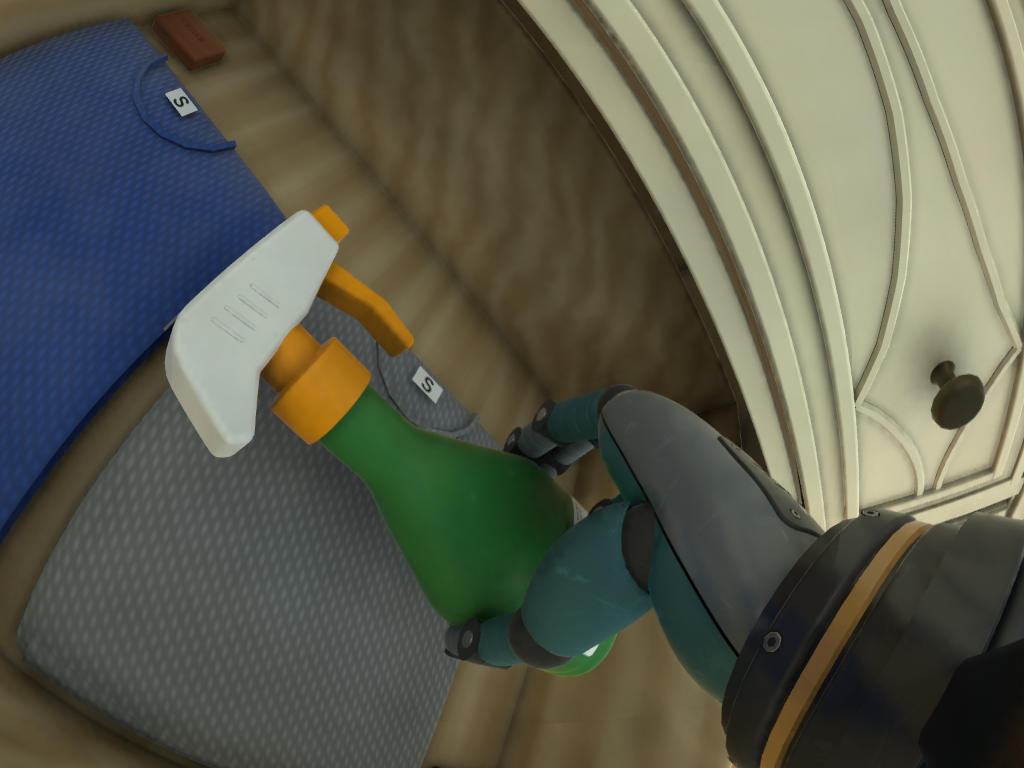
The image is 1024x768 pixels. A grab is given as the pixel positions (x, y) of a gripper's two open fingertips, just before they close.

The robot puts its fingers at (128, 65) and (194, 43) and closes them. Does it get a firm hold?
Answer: No

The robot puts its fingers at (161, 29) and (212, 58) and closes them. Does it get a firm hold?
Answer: No

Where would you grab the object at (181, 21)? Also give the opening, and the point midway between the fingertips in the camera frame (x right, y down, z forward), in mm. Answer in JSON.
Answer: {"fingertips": [[150, 57], [216, 29]], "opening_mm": 82, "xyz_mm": [-266, -278, 200]}

